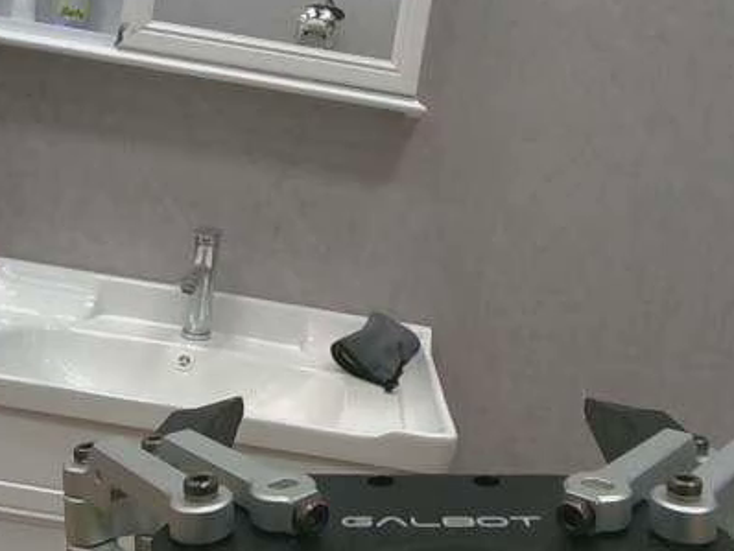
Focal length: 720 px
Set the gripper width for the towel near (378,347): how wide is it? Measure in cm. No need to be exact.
It's about 9 cm across.
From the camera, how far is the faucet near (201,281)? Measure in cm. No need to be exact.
Its depth is about 113 cm.
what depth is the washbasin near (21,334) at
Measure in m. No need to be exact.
Looks like 1.10 m.
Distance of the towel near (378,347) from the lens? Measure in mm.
1081 mm or so.
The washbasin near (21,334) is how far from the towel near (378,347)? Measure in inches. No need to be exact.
Best guess: 22 in.
